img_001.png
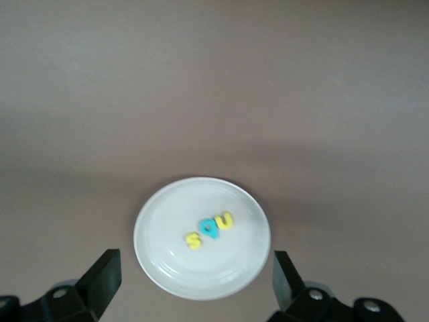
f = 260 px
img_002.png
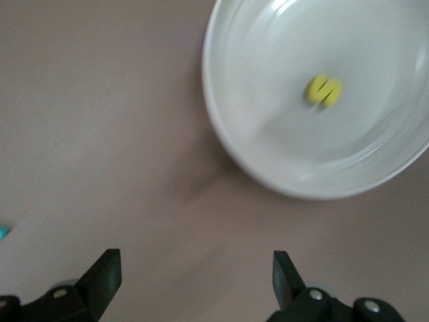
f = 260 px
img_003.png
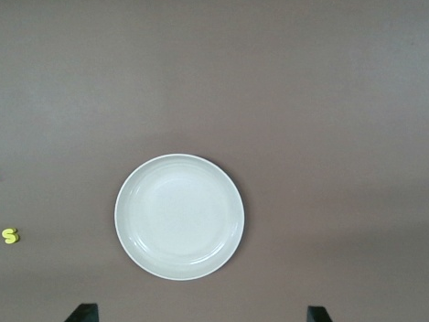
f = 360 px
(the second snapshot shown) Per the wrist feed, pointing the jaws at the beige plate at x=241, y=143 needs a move up.
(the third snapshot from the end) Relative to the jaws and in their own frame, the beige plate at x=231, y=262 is 4cm to the right, 13cm down and 23cm forward.
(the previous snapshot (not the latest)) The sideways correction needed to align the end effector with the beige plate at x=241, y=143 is 3cm to the right.
